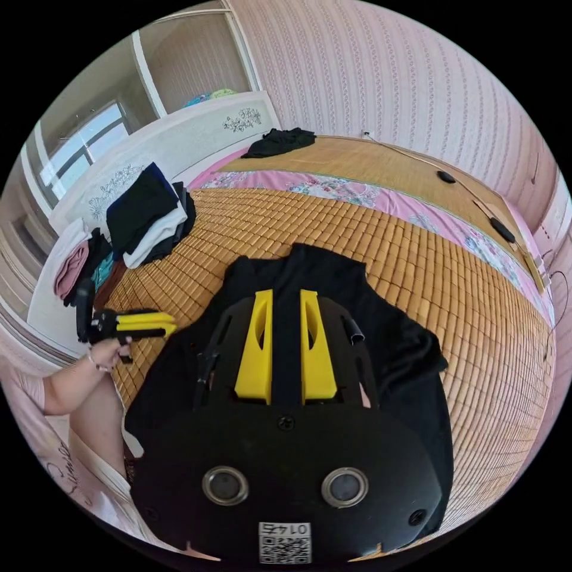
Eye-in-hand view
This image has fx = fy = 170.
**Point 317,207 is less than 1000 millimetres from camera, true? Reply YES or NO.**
YES

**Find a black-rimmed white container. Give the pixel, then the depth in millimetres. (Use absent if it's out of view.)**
absent

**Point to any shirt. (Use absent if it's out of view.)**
392,351

